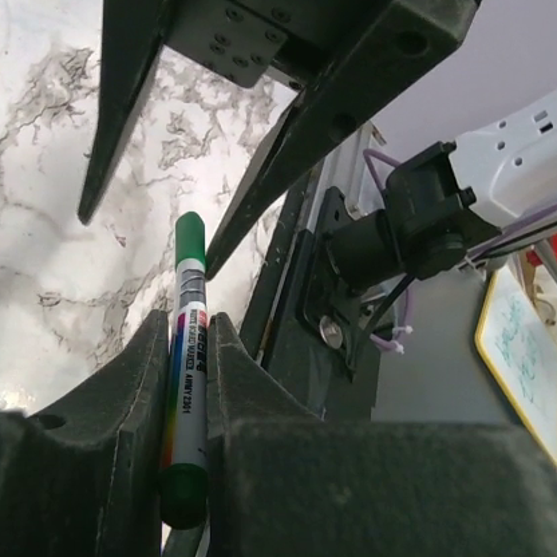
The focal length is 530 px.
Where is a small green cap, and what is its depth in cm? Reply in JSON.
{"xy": [181, 481], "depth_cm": 9.1}
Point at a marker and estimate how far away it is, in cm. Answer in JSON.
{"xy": [185, 439], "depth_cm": 10.0}
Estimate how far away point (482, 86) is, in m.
0.641
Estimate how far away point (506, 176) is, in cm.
36.2
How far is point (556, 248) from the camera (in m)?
1.260
